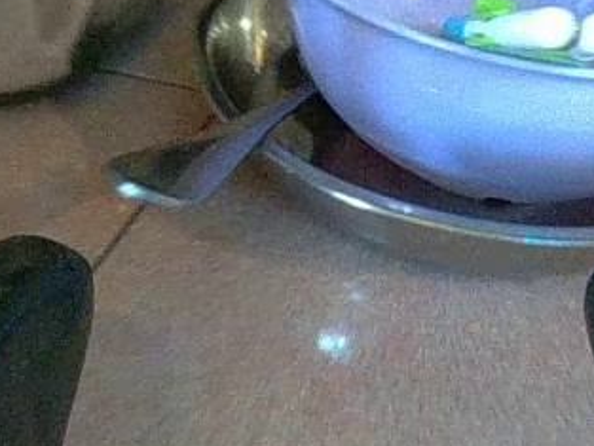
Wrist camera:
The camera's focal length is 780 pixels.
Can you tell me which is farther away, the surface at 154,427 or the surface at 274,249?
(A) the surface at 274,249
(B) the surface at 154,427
(A)
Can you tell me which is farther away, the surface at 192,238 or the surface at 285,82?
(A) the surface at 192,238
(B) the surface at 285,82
(B)
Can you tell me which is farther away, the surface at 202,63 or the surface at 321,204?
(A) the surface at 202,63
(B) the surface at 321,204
(A)
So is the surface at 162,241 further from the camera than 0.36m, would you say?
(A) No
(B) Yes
(A)
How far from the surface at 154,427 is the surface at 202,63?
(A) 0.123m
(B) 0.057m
(A)
